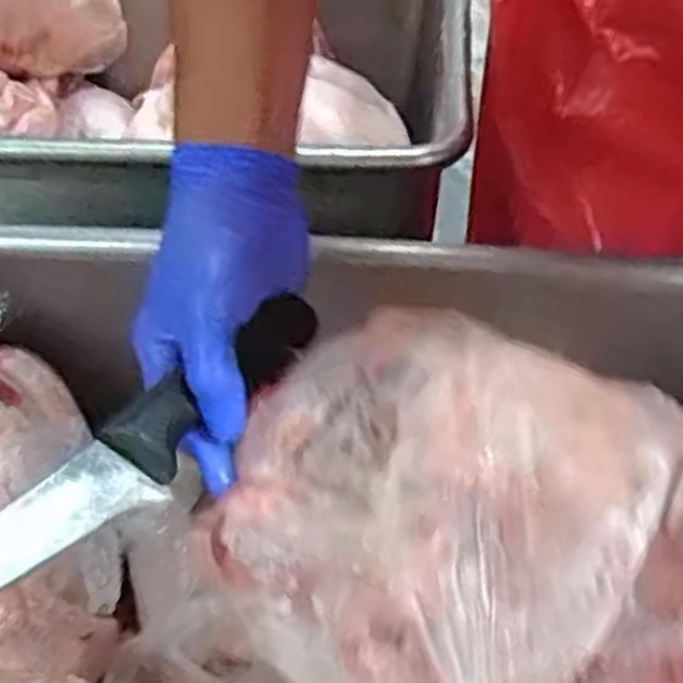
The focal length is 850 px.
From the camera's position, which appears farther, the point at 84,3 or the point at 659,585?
the point at 84,3

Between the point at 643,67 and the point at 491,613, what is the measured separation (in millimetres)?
365

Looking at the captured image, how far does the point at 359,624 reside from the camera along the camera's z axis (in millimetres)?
333

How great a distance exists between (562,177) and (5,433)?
432 millimetres

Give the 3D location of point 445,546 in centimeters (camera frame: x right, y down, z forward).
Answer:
(4.0, 7.9, 32.2)

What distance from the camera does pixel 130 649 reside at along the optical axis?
2.075 feet

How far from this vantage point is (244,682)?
629 millimetres

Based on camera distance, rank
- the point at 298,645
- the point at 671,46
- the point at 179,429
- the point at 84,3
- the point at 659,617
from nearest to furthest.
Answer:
the point at 659,617 < the point at 298,645 < the point at 179,429 < the point at 671,46 < the point at 84,3

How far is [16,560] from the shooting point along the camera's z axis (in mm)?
342

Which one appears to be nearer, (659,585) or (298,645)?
(659,585)

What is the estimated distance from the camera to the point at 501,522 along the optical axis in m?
0.321

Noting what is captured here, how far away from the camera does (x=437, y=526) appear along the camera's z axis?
0.326 meters

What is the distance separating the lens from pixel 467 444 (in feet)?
1.108

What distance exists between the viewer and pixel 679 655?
0.287 meters

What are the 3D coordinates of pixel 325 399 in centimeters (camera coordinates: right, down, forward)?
(-0.8, 2.8, 39.5)

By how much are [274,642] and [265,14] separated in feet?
0.930

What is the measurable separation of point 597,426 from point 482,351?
5.6cm

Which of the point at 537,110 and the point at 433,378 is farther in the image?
the point at 537,110

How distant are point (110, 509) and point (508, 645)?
0.601ft

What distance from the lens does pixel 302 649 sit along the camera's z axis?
34.5 centimetres

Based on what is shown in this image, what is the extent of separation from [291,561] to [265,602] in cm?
2.2

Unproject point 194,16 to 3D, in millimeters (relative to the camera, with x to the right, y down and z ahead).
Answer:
(-69, -147, 413)

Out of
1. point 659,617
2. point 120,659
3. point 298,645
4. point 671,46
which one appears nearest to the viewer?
point 659,617
